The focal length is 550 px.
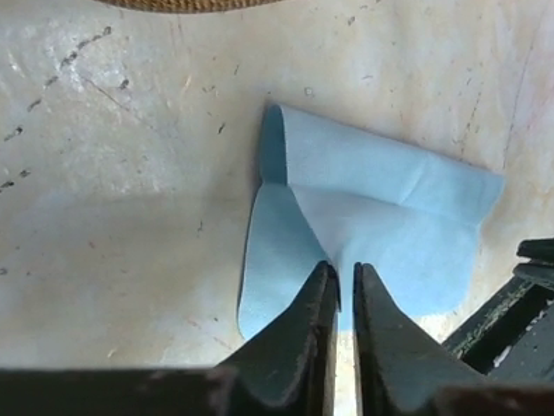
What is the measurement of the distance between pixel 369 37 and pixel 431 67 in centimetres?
3.7

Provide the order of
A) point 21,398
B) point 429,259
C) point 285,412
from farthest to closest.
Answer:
point 429,259 > point 285,412 > point 21,398

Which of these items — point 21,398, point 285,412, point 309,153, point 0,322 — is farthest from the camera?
point 309,153

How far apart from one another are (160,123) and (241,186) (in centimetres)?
3.1

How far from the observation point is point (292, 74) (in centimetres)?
16.2

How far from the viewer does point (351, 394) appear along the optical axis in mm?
209

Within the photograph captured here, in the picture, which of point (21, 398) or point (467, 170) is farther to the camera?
point (467, 170)

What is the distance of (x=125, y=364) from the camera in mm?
145

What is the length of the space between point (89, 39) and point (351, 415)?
163 mm

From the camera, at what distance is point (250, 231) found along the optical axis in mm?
163

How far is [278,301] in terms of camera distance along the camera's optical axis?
0.573ft

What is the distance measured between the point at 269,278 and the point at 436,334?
4.36 inches

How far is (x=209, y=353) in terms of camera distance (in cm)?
16.2

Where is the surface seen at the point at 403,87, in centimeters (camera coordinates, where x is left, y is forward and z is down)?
(-4.6, 19.5, -4.4)

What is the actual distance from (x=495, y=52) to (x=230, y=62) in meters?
0.140

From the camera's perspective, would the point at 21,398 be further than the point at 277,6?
No

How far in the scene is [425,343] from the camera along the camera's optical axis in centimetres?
8.9

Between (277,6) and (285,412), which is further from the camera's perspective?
(277,6)

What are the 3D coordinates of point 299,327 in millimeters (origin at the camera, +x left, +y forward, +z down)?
(-4, 99, 21)

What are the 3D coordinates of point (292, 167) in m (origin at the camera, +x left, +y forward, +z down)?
(-0.005, 0.163, -0.012)

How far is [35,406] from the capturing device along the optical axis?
1.38 inches

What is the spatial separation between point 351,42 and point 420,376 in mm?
127

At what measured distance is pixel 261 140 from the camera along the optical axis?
159 mm
